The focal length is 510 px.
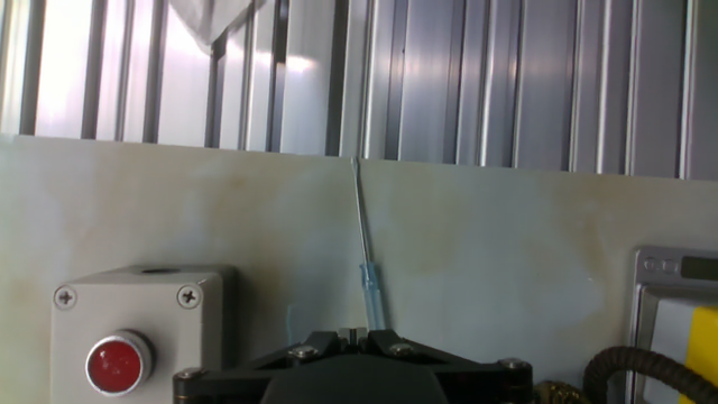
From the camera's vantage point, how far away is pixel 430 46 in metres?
0.34

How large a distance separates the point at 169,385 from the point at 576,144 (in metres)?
0.29

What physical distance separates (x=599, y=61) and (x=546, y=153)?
0.240 ft

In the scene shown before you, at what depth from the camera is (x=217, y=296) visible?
275 mm

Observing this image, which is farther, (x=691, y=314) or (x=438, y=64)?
(x=438, y=64)

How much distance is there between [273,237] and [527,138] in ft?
0.60

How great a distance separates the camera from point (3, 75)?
1.082ft

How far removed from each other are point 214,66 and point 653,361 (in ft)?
1.05

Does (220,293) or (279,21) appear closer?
(220,293)

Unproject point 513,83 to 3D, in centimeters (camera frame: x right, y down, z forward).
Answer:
(10.2, -7.7, 34.5)

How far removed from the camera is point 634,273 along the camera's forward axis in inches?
13.27

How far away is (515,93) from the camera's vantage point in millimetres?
345

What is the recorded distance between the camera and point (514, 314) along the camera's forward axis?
33.8cm

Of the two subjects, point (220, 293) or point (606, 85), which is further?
point (606, 85)

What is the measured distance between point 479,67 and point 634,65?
0.11 metres

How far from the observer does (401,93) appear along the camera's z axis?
1.120 ft

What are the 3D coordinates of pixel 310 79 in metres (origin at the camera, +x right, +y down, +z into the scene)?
(-0.035, -0.079, 0.339)

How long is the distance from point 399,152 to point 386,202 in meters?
0.04

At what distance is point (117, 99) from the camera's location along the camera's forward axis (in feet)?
1.09

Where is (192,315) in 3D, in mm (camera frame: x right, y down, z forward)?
(-83, 58, 249)

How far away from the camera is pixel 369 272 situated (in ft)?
1.09
